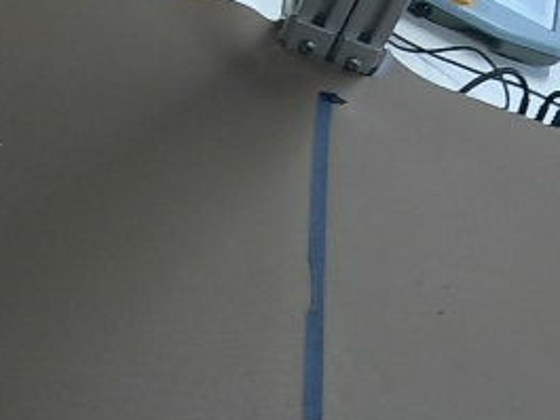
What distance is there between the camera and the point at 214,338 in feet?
1.519

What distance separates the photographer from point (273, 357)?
1.535 ft

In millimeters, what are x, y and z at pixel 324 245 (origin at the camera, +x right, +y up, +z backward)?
(24, -20, -534)

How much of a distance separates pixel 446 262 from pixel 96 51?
23.5 cm

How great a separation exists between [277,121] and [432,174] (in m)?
0.104

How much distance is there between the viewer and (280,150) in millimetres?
576

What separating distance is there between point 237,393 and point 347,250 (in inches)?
4.93

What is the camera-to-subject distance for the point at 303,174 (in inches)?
22.41

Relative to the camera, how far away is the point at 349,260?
53.3 centimetres

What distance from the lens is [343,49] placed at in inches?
25.17

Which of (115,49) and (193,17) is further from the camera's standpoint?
(193,17)

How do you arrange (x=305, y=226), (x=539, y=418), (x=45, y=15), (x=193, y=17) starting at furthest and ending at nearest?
(x=193, y=17) > (x=45, y=15) > (x=305, y=226) > (x=539, y=418)

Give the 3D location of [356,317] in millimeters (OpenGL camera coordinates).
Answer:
(39, -56, -506)

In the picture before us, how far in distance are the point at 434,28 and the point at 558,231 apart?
0.375m

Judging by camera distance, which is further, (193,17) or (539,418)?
(193,17)

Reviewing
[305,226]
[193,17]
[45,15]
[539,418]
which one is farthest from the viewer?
[193,17]

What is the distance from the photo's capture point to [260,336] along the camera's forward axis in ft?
1.555

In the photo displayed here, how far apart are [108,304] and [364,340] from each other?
130 mm

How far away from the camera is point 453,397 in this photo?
0.492 m

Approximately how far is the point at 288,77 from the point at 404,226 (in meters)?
0.129

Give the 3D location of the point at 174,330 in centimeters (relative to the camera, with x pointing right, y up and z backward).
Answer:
(-4.9, -5.6, -45.8)

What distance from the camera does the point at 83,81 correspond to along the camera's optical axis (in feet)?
1.819
